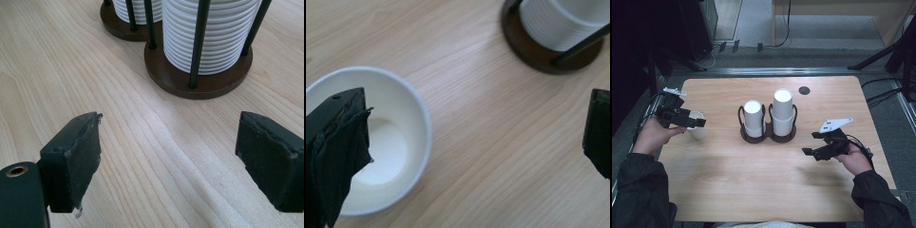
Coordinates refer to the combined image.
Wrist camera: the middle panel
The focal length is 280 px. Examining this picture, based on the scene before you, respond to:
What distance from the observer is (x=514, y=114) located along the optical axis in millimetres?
256

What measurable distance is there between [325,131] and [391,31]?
0.20 m

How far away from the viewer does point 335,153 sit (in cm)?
7.5

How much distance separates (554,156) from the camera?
0.25 m

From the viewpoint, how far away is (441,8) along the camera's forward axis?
0.27 metres

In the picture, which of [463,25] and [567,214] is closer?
[567,214]

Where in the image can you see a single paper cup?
(374, 138)

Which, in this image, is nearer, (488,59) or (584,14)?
(584,14)

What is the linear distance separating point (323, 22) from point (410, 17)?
0.08m

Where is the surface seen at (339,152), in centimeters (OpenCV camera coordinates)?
(-3.3, 1.1, 7.7)

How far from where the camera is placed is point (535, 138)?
254 millimetres

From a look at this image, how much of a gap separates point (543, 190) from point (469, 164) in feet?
0.22

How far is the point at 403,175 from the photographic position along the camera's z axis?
222 millimetres

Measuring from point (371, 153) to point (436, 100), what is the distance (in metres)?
0.07

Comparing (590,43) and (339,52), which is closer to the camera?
(590,43)

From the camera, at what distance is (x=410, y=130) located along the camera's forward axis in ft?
0.73

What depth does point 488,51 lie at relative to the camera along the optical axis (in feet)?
0.87

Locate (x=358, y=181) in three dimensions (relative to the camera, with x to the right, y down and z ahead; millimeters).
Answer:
(-79, 53, 219)
